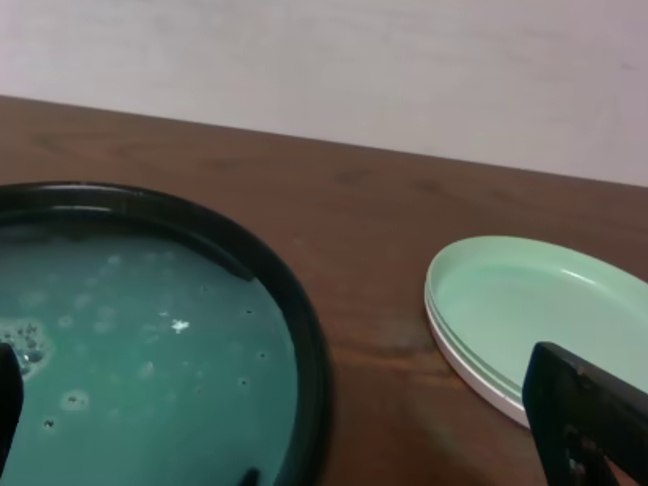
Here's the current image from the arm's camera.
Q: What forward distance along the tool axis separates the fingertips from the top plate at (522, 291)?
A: 25.3 cm
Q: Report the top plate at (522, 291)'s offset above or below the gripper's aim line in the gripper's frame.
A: Down: 15.2 cm
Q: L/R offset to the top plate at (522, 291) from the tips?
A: Right: 19.5 cm
